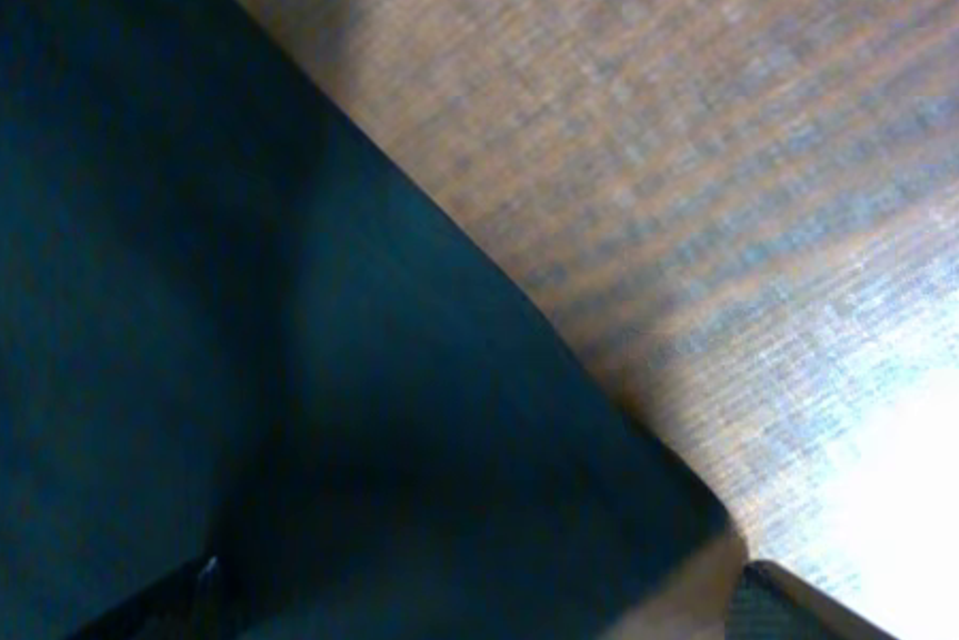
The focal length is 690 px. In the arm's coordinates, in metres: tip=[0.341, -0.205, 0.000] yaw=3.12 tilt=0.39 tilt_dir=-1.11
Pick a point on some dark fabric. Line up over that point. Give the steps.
Dark fabric: at (156, 312)
Where the gripper would land: (489, 569)
Error right in the image ≈ -0.052 m
Error up in the image ≈ 0.038 m
Image right, in the arm's axes = (cos(yaw), sin(yaw)) = (cos(3.12), sin(3.12)) = (-1.000, 0.022)
Image up, in the arm's axes = (-sin(yaw), cos(yaw)) = (-0.022, -1.000)
Move = error right × image right + error up × image up = -0.052 × (-1.000, 0.022) + 0.038 × (-0.022, -1.000) = (0.051, -0.039) m
New position = tip + move = (0.341, -0.205) + (0.051, -0.039) = (0.392, -0.244) m
Length of the move = √(0.051² + (-0.039)²) = 0.064 m
Lined up before the move (within 0.02 m)? 0.064 ≥ 0.02, so no
